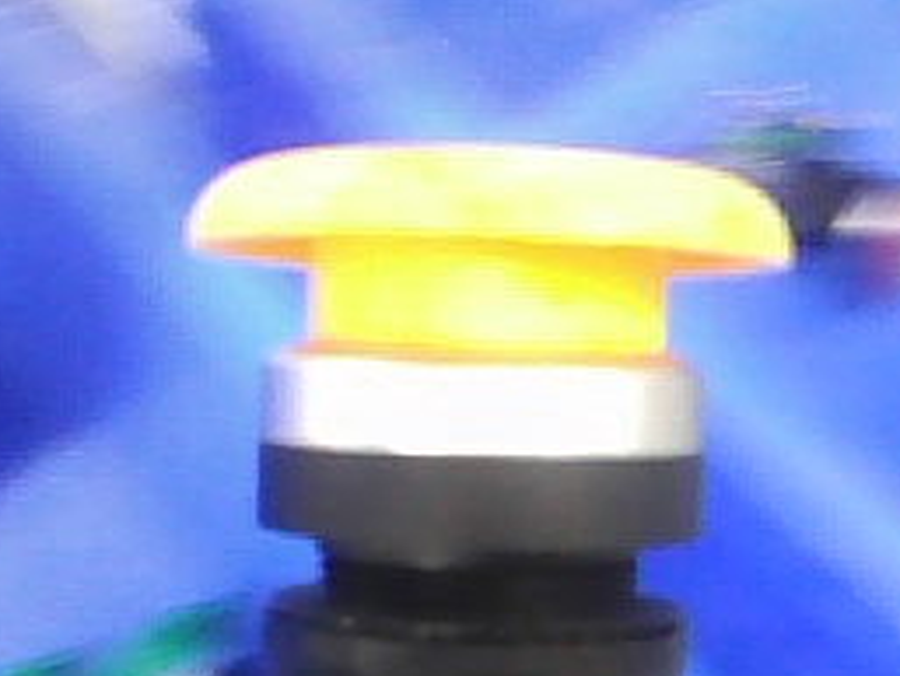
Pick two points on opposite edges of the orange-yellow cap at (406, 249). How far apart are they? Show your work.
True size ≈ 3.8 cm
Edges: (193, 243), (785, 261)
Size in pixels = sqrt((785 - 193)^2 + (261 - 243)^2) = 592 px
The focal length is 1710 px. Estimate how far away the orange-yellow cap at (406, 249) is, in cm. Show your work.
Depth = focal length * true size / size in pixels = 1710 * 3.8 / 592 = 11.0 cm
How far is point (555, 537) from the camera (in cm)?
10.5
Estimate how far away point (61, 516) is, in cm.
47.4
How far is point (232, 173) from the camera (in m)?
0.105
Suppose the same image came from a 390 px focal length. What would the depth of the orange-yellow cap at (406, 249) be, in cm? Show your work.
Depth = focal length * true size / size in pixels = 390 * 3.8 / 592 = 2.5 cm
